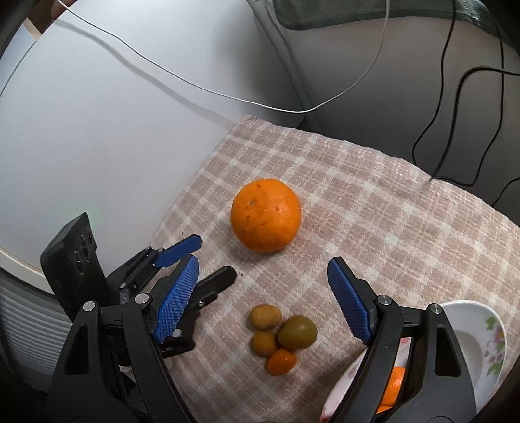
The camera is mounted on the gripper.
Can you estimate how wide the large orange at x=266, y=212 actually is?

6.7 centimetres

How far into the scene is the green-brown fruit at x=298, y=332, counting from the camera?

13.8 centimetres

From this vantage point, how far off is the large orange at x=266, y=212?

17.5 centimetres

